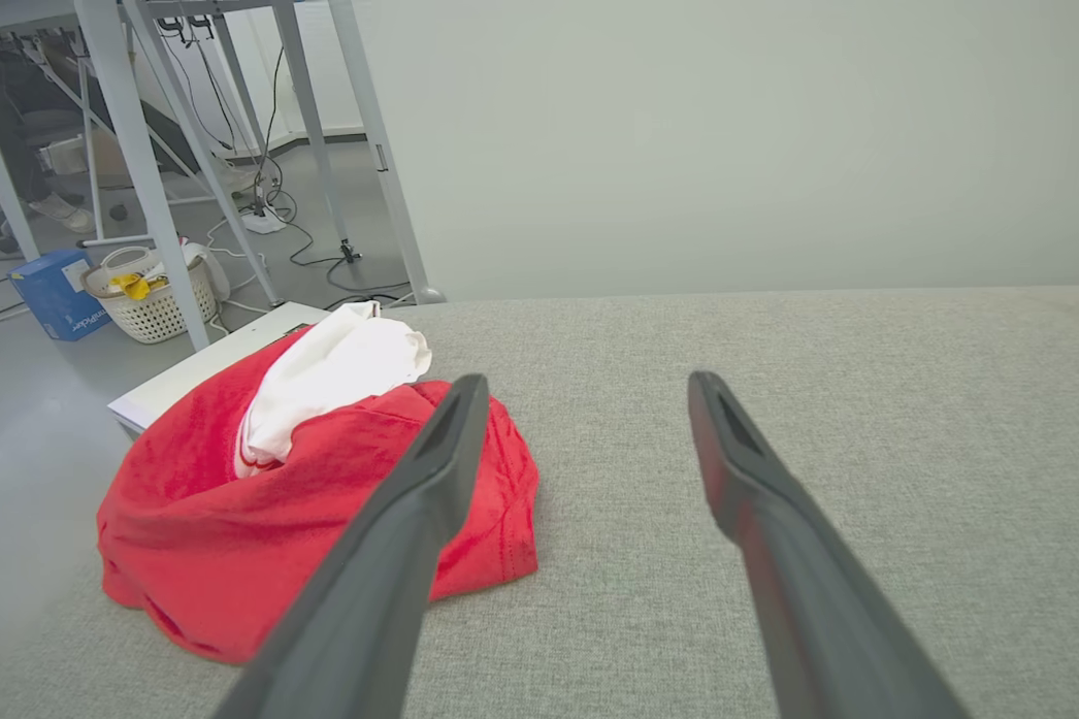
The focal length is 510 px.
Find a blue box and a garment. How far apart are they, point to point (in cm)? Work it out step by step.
Blue box: at (71, 316), depth ≈ 114.7 cm
Garment: at (214, 537), depth ≈ 21.8 cm
Gap in the image plane ≈ 104.2 cm
Depth gap = 114.7 - 21.8 = 92.9 cm
Straight-line distance = sqrt(gap in the image plane^2 + depth gap^2) = sqrt(104.2^2 + 92.9^2) = 139.6 cm
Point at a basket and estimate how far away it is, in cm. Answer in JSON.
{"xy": [150, 318], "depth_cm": 108.2}
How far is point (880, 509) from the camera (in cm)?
24.9
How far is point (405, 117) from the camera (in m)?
0.597
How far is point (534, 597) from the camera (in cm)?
22.0
